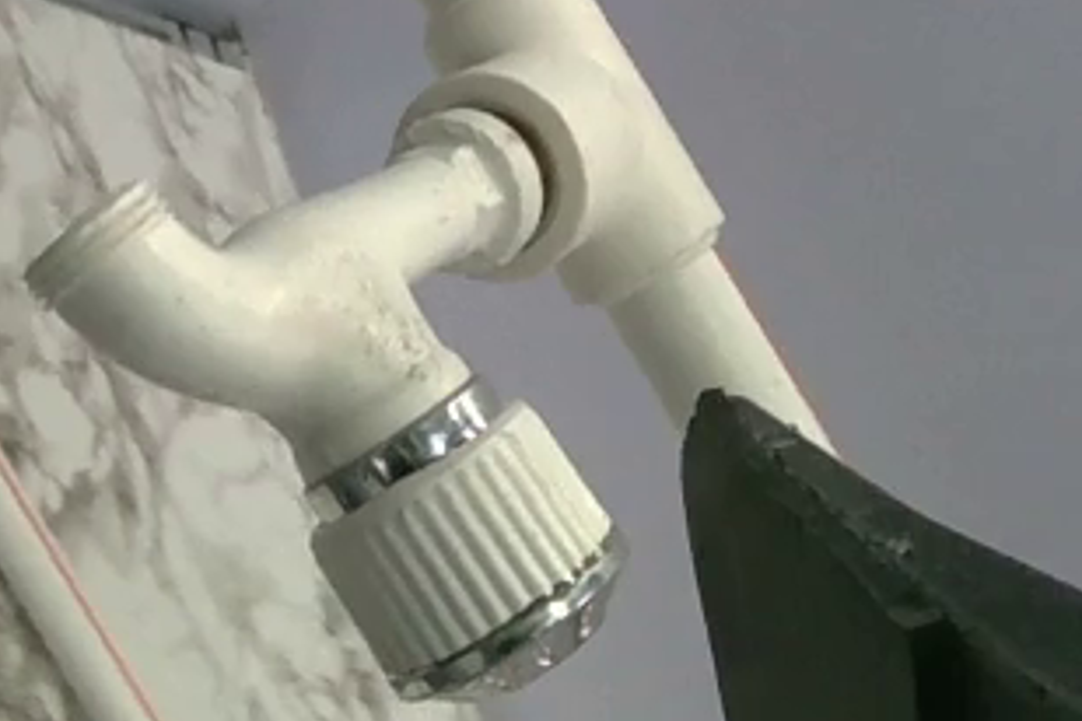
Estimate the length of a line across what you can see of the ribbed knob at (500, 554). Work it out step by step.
Physical size ≈ 3.5 cm
Edge pixels: (367, 636), (594, 497)
Size in pixels = √((594 − 367)² + (636 − 497)²) = 266 px
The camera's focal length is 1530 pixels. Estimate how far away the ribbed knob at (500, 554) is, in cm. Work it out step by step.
Distance = focal length × physical size ÷ size in pixels = 1530 × 3.5 ÷ 266 = 20.1 cm
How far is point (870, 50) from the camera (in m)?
0.77
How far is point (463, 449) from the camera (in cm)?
19.9
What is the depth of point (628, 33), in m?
0.86
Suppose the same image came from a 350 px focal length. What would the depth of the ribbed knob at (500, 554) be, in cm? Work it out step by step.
Distance = focal length × physical size ÷ size in pixels = 350 × 3.5 ÷ 266 = 4.6 cm
